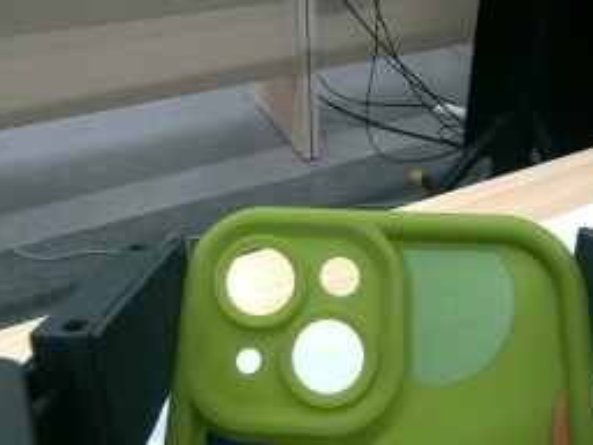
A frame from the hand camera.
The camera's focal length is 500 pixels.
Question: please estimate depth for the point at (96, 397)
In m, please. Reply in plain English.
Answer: The point at (96, 397) is at a depth of 0.07 m.

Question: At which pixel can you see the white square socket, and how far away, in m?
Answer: I can't tell, because I don't see any white square socket.

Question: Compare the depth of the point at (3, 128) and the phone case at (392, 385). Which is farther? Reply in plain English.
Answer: Of the pair the point at (3, 128) and the phone case at (392, 385), the one farther out is the point at (3, 128).

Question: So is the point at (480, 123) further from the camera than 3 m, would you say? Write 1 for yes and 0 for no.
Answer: 0

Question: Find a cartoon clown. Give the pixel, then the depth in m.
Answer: The camera can't see the cartoon clown from here.

